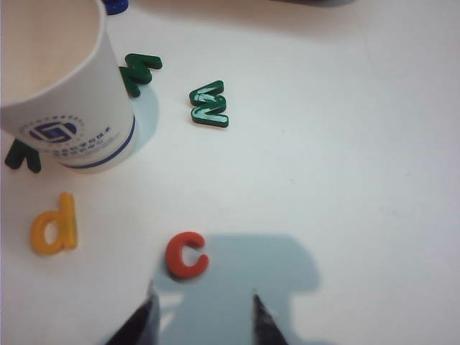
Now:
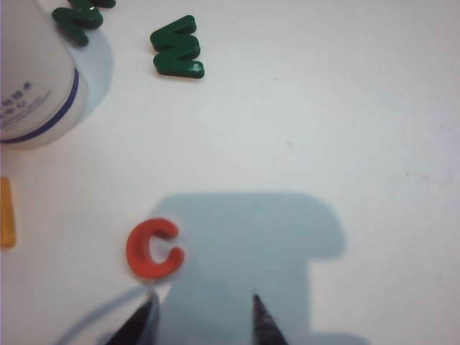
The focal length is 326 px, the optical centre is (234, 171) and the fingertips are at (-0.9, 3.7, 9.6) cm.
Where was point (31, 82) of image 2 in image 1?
[110, 127]
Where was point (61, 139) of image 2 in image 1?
[117, 166]
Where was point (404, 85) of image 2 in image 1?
[380, 139]
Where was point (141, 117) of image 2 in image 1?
[178, 154]
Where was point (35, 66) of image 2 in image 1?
[114, 116]
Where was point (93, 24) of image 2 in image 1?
[145, 81]
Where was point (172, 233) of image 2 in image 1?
[201, 244]
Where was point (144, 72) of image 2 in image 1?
[183, 121]
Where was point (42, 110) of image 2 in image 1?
[111, 146]
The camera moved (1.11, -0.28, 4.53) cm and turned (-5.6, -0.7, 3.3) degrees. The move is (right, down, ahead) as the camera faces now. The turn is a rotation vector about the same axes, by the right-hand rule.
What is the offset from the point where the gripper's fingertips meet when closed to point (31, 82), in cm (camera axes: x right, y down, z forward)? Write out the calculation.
Match in image 1: (110, 127)
Lens distortion: small
Without the rotation = (110, 127) rotated by (5.6, 0.7, -3.3) degrees = (109, 102)
Disparity in x = 109 - 31 = 78 px
Pixels from centre = 109 - 234 = -125 px
Depth = (focal length * move right - pixels from centre * move ahead) / disparity = (326 * 1.11 - (-125) * 4.53) / 78 = (361.86 - (-566.25)) / 78 = 928.11 / 78 = 11.9 cm
Right of the camera = (x - centre x) * depth / focal length = (31 - 234) * 11.9 / 326 = -7.4 cm
Down from the camera = (y - centre y) * depth / focal length = (82 - 171) * 11.9 / 326 = -3.2 cm
Offset = (right, down, depth) - fingertips = (-7.4, -3.2, 11.9) - (-0.9, 3.7, 9.6) = (-6.5, -6.9, 2.3) cm
Between the fingers? no
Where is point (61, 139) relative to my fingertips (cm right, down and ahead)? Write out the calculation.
Match in image 1: (117, 166)
Lens distortion: small
Without the rotation = (117, 166) rotated by (5.6, 0.7, -3.3) degrees = (120, 141)
Disparity in x = 120 - 61 = 59 px
Pixels from centre = 120 - 234 = -114 px
Depth = (focal length * move right - pixels from centre * move ahead) / disparity = (326 * 1.11 - (-114) * 4.53) / 59 = (361.86 - (-516.42)) / 59 = 878.28 / 59 = 14.9 cm
Right of the camera = (x - centre x) * depth / focal length = (61 - 234) * 14.9 / 326 = -7.9 cm
Down from the camera = (y - centre y) * depth / focal length = (139 - 171) * 14.9 / 326 = -1.5 cm
Offset = (right, down, depth) - fingertips = (-7.9, -1.5, 14.9) - (-0.9, 3.7, 9.6) = (-7.0, -5.2, 5.3) cm
Between the fingers? no
